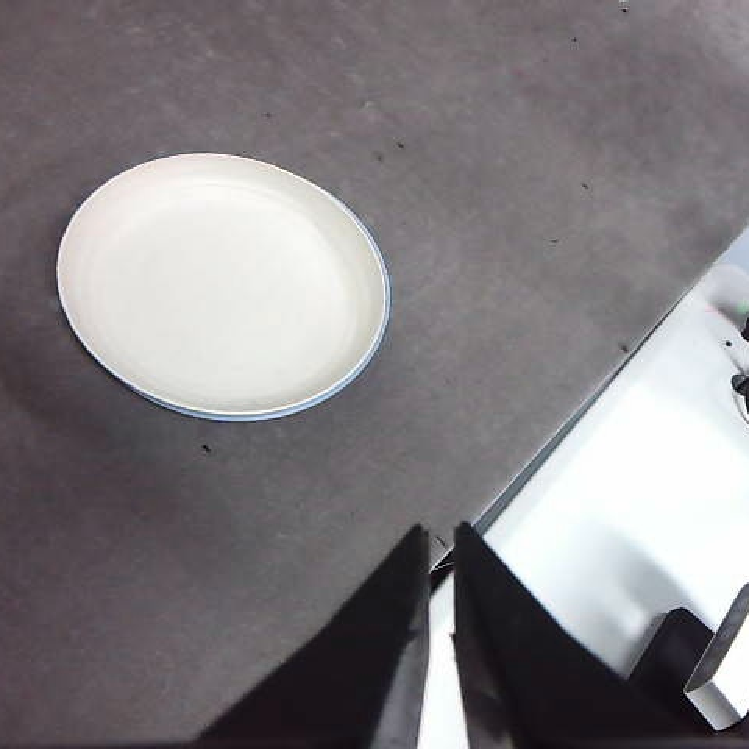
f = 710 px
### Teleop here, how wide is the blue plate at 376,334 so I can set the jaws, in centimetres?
Approximately 21.0 cm

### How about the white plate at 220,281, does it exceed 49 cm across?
No

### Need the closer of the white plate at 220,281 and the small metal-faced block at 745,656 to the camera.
The small metal-faced block

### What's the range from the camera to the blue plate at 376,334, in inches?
Approximately 19.3 in

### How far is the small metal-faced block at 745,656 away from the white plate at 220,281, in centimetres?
Approximately 39.5 cm

